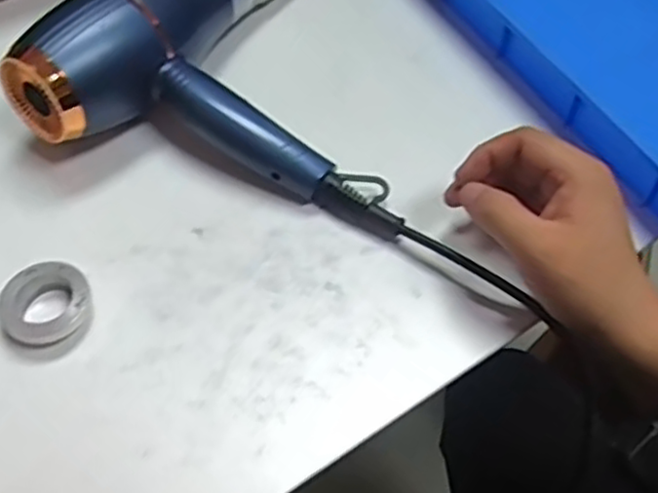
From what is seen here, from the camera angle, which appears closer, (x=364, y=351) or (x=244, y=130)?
(x=364, y=351)

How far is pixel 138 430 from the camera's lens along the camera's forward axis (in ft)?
1.246

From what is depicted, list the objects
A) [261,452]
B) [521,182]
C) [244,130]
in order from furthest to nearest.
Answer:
[244,130] > [521,182] > [261,452]

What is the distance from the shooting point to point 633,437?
1.214 ft

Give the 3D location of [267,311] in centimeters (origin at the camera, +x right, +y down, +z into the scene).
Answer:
(-3.6, 3.8, 41.8)

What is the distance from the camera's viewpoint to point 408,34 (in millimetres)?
565

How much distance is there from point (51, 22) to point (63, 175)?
0.323 feet

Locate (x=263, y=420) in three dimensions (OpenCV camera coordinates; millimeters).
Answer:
(-35, 93, 381)

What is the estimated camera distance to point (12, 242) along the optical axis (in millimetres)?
445

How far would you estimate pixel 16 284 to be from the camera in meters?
0.409

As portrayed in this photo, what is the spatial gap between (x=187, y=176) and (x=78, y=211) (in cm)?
7.3

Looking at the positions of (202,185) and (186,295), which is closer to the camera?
(186,295)

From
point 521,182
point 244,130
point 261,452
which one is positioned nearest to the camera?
point 261,452

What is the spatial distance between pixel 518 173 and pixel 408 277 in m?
0.088

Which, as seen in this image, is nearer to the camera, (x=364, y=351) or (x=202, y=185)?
(x=364, y=351)

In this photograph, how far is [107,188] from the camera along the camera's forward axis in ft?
1.551

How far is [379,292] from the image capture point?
0.424 m

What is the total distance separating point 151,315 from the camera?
415 millimetres

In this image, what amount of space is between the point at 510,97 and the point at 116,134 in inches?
11.25

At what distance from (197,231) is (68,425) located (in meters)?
0.139

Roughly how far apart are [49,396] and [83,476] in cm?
5.0

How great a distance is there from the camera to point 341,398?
386 mm

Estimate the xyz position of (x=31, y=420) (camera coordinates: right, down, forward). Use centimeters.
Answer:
(-16.0, 9.3, 38.5)
